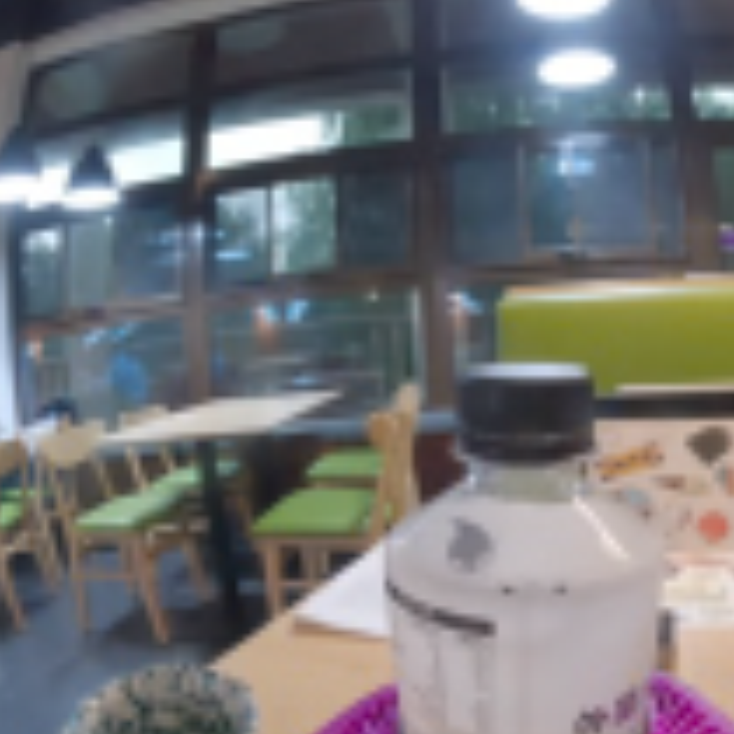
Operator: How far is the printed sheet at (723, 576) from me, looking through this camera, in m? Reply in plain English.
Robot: The printed sheet at (723, 576) sits 0.428 m from the camera.
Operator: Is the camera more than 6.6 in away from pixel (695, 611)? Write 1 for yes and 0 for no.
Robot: 1
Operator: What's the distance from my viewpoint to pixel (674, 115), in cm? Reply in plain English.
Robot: Relative to the camera, pixel (674, 115) sits at a depth of 262.2 cm.
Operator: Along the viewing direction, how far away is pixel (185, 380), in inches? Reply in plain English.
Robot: The distance between the lens and pixel (185, 380) is 138.1 in.
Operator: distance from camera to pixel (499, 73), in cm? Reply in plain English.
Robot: The distance between the lens and pixel (499, 73) is 293.7 cm.
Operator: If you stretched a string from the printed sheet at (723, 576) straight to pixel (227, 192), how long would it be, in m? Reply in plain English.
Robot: The Euclidean distance from the printed sheet at (723, 576) to pixel (227, 192) measures 3.418 m.
